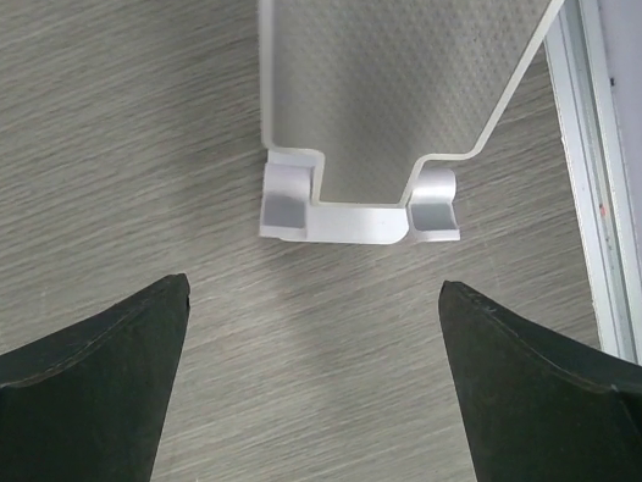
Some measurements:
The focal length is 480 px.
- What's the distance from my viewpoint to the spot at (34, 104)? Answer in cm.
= 20.2
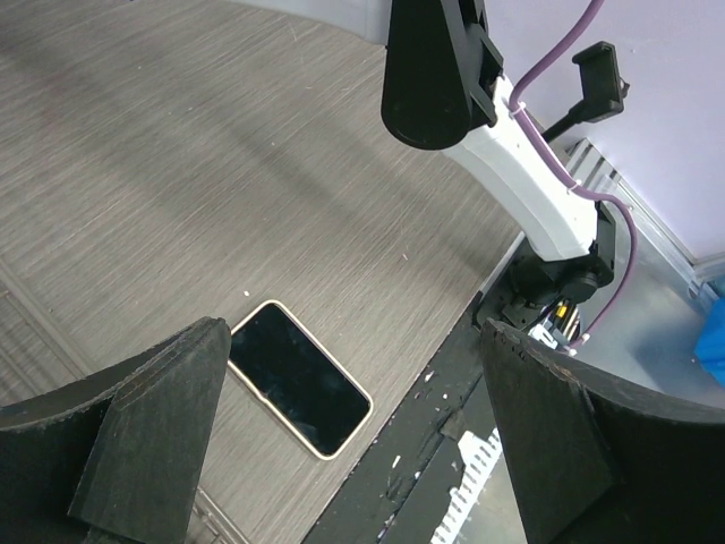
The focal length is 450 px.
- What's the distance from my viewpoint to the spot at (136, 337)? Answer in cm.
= 38.1
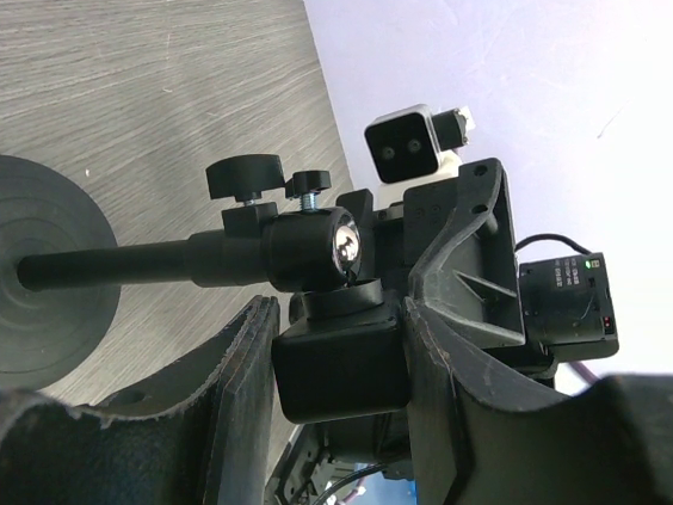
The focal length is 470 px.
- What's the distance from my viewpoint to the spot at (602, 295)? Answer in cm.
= 27.5
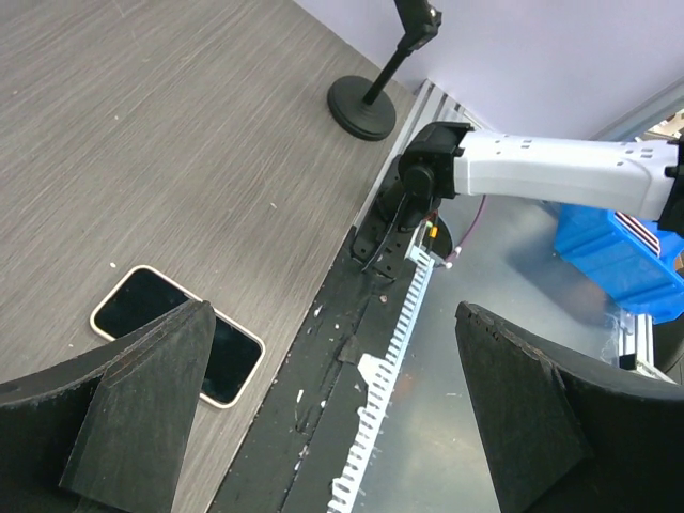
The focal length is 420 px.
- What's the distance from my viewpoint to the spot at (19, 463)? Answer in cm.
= 6.0
